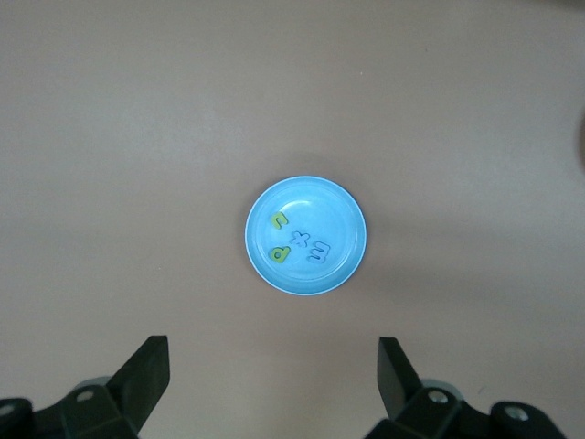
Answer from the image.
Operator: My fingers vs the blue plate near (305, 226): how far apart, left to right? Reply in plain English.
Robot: Measured left/right from the fingertips, the blue plate near (305, 226) sits 2.7 cm to the right.
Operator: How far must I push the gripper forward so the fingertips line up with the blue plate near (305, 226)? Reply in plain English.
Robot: The forward distance from the fingertips along the tool axis to the blue plate near (305, 226) is 44.1 cm.
